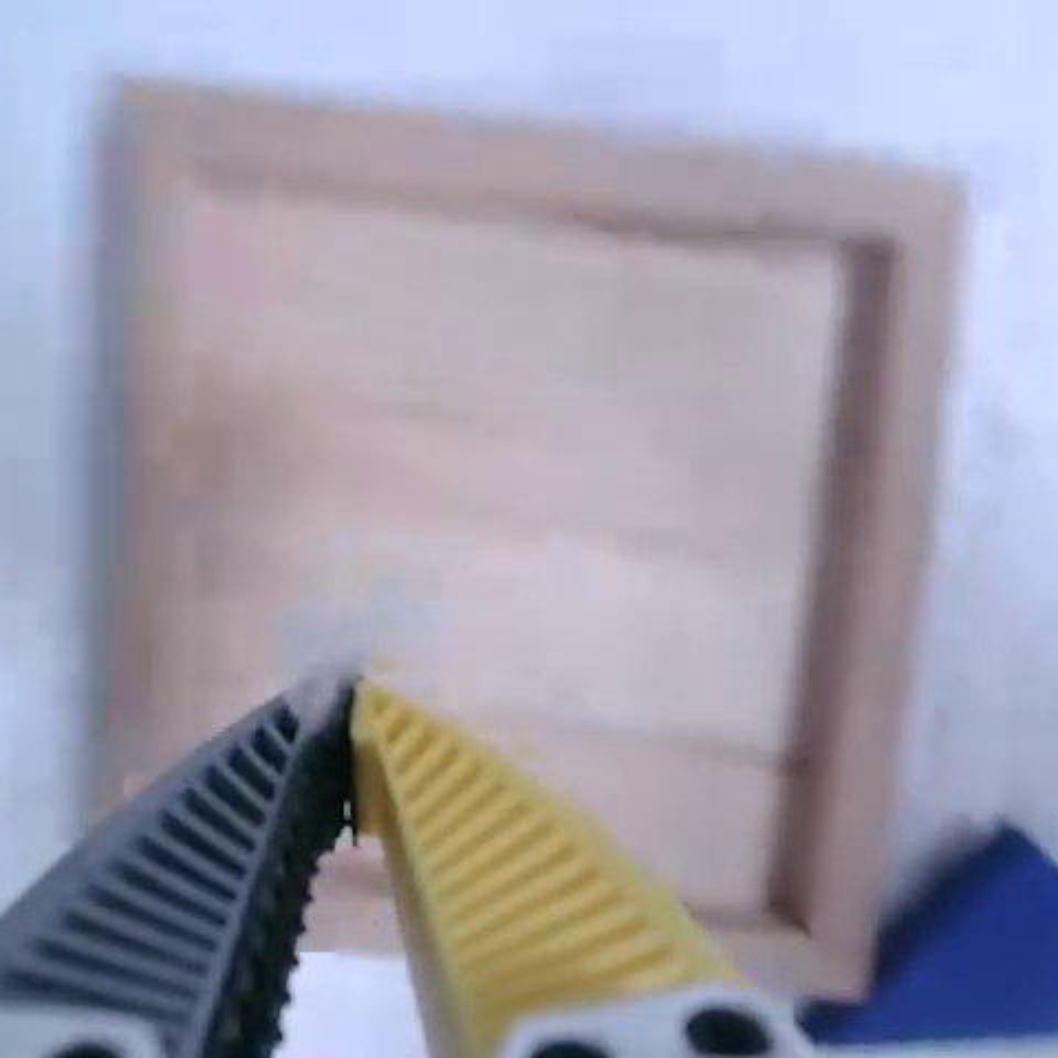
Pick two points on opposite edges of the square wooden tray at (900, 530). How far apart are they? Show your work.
Real size ≈ 12.8 cm
Edges: (100, 494), (922, 584)
Apparent size = √((922 − 100)² + (584 − 494)²) = 827 px
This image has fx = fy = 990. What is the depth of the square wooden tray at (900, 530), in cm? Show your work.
Distance = focal length × real size ÷ apparent size = 990 × 12.8 ÷ 827 = 15.3 cm
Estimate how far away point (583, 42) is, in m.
0.146
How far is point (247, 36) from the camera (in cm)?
14.4
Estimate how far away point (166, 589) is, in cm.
15.4
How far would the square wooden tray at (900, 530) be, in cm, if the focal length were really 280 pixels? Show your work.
Distance = focal length × real size ÷ apparent size = 280 × 12.8 ÷ 827 = 4.3 cm
